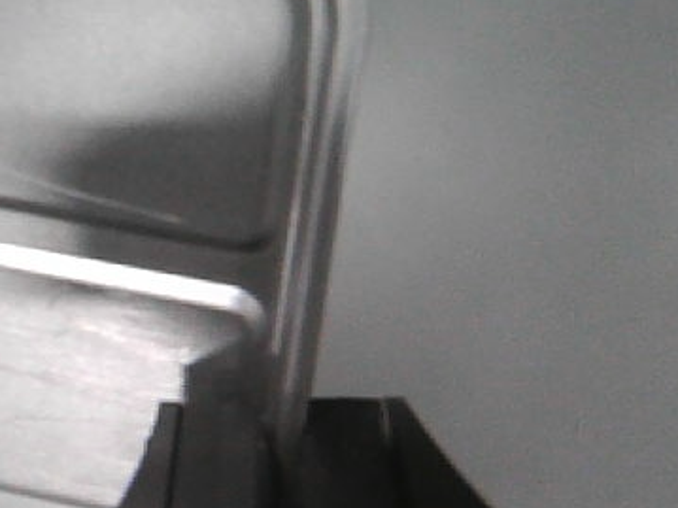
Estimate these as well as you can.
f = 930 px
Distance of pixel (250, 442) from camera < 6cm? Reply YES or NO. NO
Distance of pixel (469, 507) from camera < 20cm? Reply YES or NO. YES
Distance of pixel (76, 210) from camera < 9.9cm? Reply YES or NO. NO
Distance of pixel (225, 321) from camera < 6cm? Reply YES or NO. NO
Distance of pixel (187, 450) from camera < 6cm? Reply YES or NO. NO
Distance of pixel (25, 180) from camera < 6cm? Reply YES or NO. NO
